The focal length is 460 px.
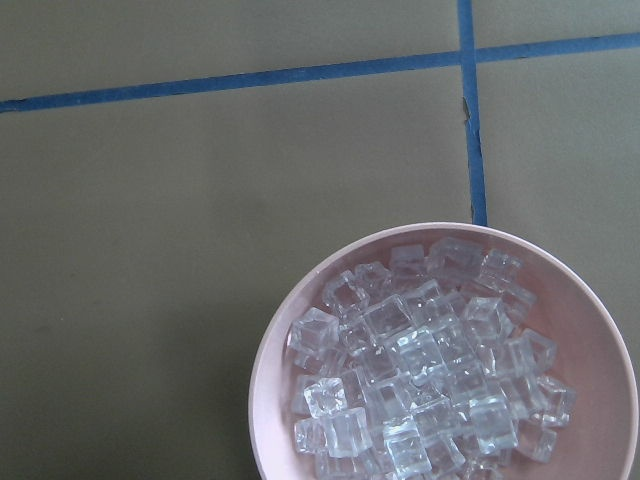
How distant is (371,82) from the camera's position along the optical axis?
337mm

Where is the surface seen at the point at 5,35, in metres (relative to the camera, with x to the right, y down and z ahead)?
(-0.243, -0.156, 0.353)

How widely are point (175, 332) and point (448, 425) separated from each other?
0.206 meters

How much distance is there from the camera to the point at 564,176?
0.331 meters

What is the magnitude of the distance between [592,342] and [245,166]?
0.824ft

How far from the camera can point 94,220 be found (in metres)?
0.354

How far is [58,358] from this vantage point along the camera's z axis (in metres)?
0.359

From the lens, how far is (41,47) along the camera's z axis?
352 millimetres

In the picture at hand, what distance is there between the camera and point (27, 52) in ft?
1.156

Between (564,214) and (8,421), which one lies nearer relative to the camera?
(564,214)

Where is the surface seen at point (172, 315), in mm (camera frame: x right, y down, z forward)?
(-113, 59, 352)

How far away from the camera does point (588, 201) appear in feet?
1.084

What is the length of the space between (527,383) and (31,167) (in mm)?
383

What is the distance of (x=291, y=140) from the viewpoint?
342 mm

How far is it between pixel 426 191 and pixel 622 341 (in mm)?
155

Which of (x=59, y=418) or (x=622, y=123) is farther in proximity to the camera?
(x=59, y=418)

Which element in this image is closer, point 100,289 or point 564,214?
point 564,214

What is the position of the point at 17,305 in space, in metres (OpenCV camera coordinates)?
(-0.237, 0.052, 0.360)

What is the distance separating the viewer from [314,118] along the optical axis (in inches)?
13.41

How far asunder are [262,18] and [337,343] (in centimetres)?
24.0

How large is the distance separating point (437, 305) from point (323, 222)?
4.19 inches
